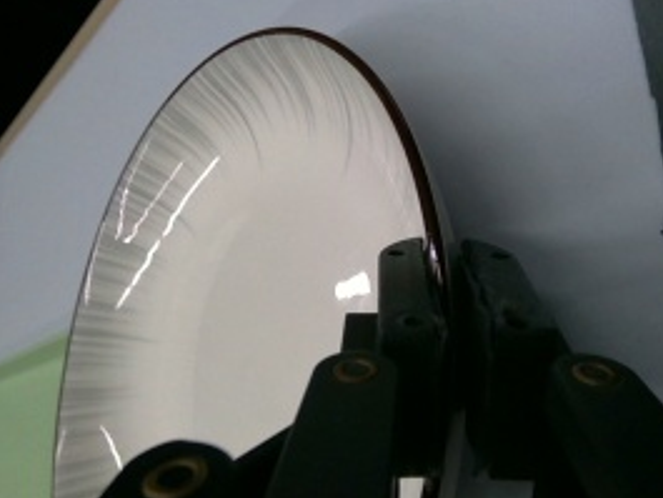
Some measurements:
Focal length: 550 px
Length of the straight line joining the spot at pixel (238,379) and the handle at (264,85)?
I can't see the handle here.
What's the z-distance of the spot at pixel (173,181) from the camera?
The spot at pixel (173,181) sits about 204 millimeters away.
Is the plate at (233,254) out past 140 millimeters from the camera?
yep
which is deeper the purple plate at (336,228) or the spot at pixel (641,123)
This image doesn't seem to have a purple plate in it.
